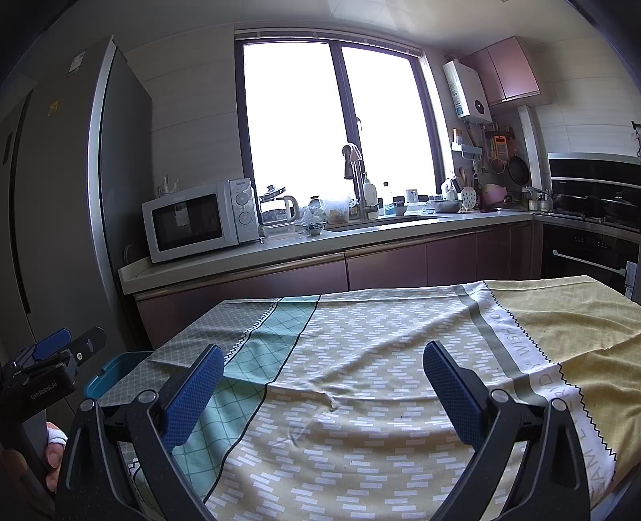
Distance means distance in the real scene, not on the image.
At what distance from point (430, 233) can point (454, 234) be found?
0.147 metres

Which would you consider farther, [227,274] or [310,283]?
[310,283]

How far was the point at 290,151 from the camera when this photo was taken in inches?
51.45

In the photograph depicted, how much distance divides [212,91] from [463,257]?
1.548 metres

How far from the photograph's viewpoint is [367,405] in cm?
21.6

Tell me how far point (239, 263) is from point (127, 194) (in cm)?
58.9

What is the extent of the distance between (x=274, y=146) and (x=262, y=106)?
0.938ft

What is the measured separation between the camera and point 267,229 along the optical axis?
3.293 ft

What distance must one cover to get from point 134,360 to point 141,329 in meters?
0.297

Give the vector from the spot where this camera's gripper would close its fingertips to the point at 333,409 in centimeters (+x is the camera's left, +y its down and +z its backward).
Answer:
(-0.9, 9.3, -8.8)

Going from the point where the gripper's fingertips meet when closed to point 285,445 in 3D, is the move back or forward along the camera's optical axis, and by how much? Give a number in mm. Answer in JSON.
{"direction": "forward", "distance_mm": 48}

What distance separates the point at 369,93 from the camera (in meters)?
1.351

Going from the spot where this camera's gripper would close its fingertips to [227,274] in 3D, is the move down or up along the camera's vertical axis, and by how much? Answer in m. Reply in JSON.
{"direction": "up", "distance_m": 0.044}

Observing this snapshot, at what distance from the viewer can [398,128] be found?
1478 mm

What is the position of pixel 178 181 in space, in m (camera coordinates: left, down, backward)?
(0.684, -0.457, -0.962)

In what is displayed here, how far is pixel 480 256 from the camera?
3.317 feet

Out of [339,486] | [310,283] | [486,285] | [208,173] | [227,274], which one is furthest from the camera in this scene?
[208,173]

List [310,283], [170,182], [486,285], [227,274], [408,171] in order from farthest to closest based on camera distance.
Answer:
[408,171] → [170,182] → [310,283] → [227,274] → [486,285]

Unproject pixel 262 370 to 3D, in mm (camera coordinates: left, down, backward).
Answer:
(77, 119, -292)

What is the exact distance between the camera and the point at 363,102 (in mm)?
1357

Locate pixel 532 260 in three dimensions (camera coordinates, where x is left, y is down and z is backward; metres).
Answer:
(-1.416, -0.115, -1.208)

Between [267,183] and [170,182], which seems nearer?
[170,182]

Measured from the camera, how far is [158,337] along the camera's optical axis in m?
0.670

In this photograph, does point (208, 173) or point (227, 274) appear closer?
point (227, 274)

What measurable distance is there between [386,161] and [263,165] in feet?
2.674

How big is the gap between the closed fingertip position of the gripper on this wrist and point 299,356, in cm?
20.2

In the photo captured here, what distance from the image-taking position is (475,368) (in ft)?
0.749
